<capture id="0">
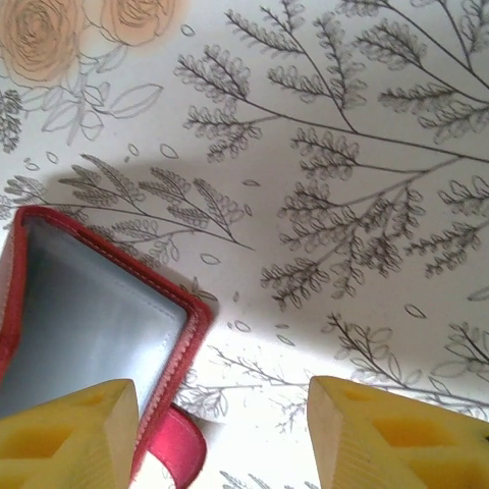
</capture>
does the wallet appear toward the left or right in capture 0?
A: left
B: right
A
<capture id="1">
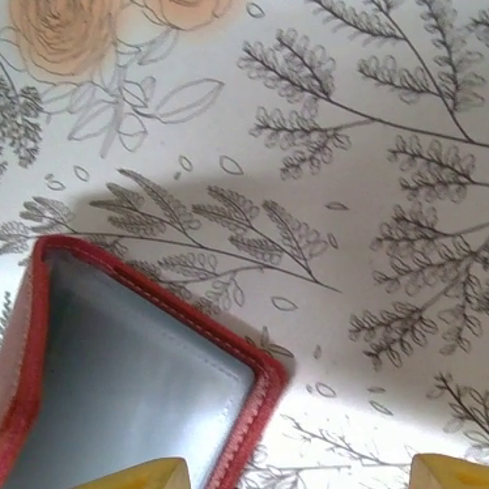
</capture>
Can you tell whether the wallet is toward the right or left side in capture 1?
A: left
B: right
A
